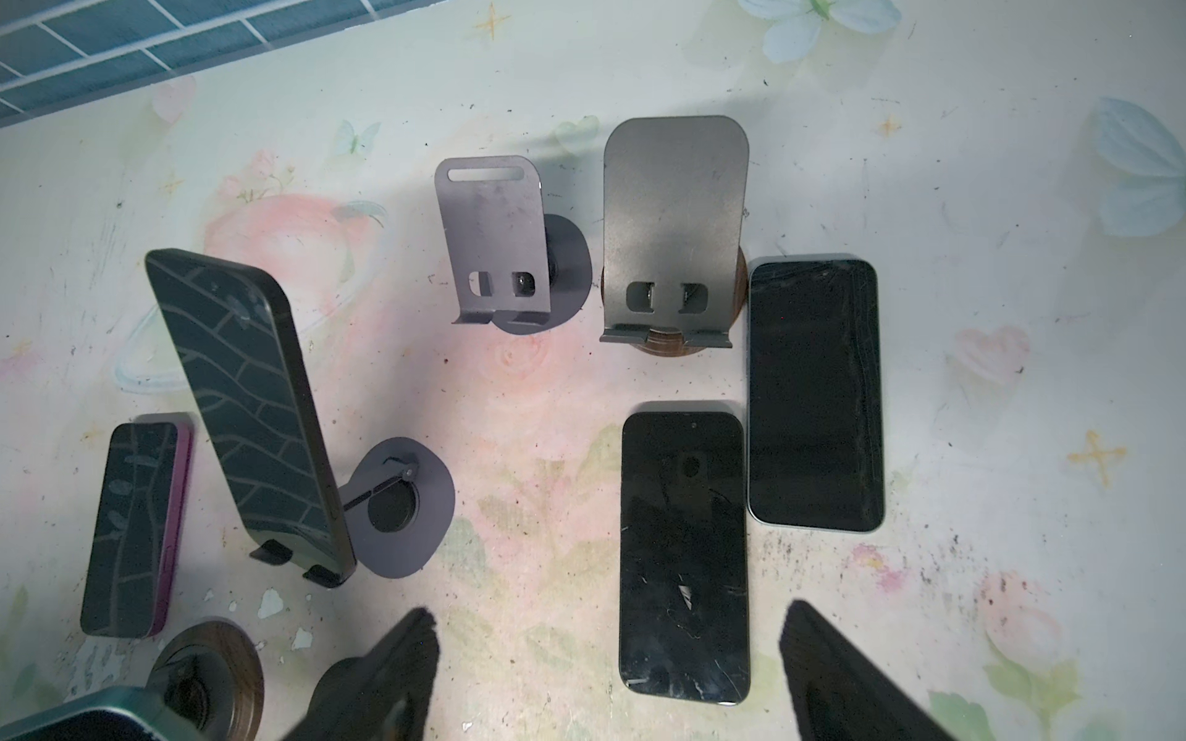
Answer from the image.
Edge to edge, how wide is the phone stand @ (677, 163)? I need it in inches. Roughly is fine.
3 inches.

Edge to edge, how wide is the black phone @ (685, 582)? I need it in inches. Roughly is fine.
3 inches.

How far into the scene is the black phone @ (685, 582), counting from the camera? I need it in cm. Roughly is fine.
24 centimetres.

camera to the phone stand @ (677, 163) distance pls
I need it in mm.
199 millimetres.

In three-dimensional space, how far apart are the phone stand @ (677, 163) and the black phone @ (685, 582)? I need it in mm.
208 millimetres.

